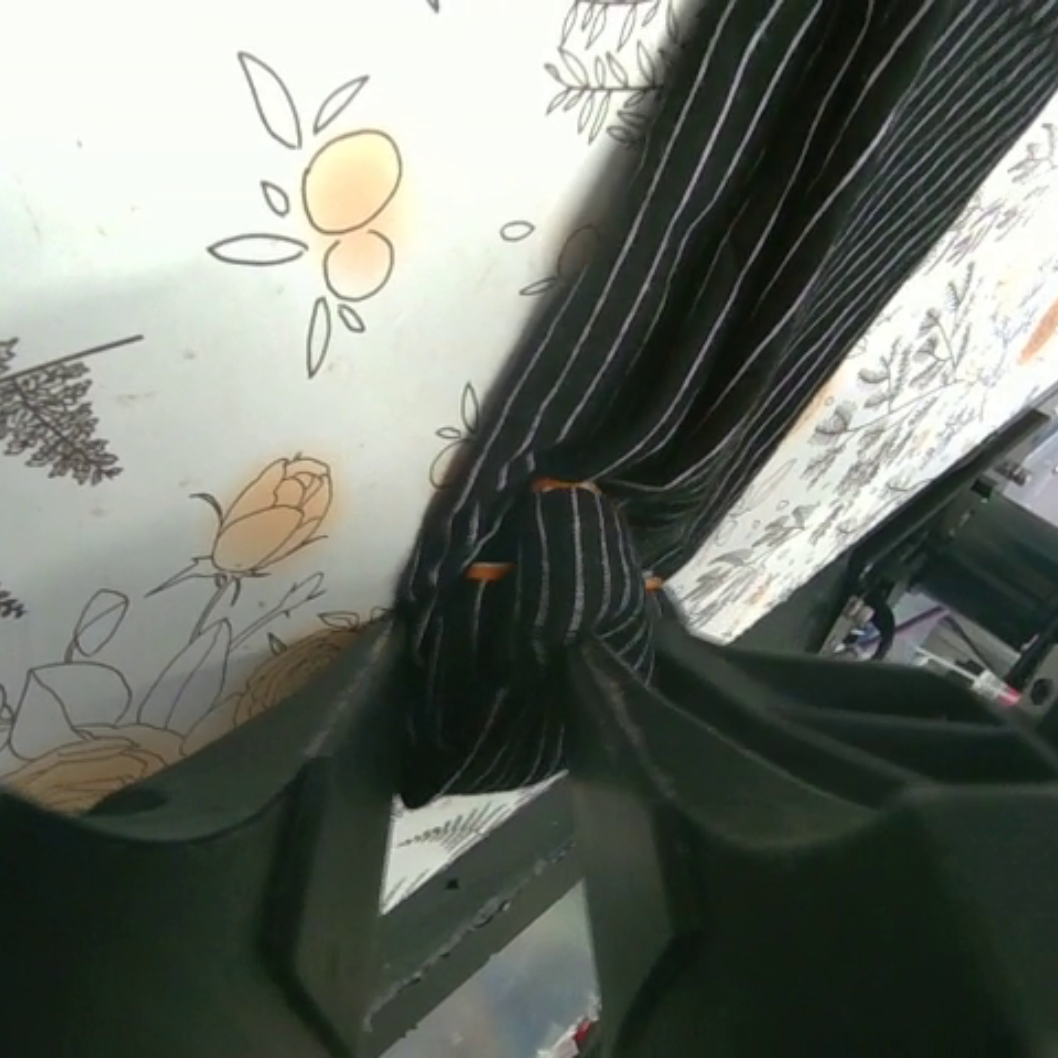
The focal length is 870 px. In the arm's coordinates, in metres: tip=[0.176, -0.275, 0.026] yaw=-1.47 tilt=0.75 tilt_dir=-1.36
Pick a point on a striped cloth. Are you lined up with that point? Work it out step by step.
Striped cloth: at (825, 133)
Going straight down, the gripper lands at: (479, 641)
Error right in the picture: about 0.067 m
Error up in the picture: about 0.070 m
Picture right, in the arm's axes = (cos(yaw), sin(yaw)) = (cos(-1.47), sin(-1.47)) = (0.101, -0.995)
Picture up, in the arm's axes = (-sin(yaw), cos(yaw)) = (0.995, 0.101)
Move = error right * picture right + error up * picture up = 0.067 * (0.101, -0.995) + 0.070 * (0.995, 0.101) = (0.076, -0.060) m
Target = tip + move = (0.176, -0.275) + (0.076, -0.060) = (0.252, -0.335) m
Length of the move = sqrt(0.076^2 + (-0.060)^2) = 0.097 m
Lined up (within 0.02 m)? 0.097 >= 0.02, so no
